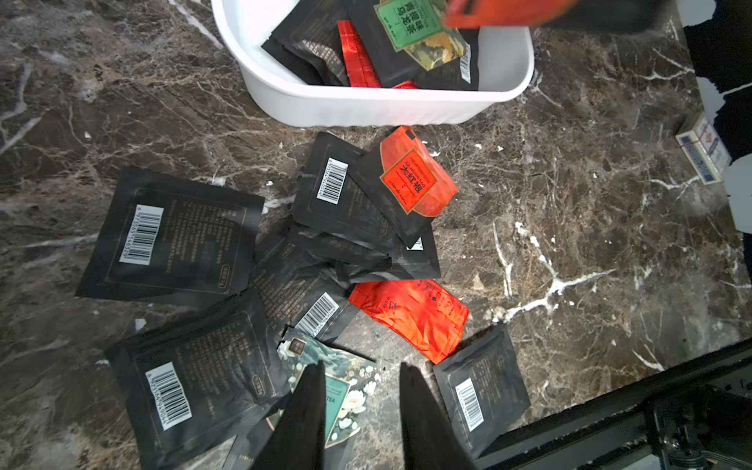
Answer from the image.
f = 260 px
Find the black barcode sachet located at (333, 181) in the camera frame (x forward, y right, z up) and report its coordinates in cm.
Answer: (20.3, -2.8, 3.3)
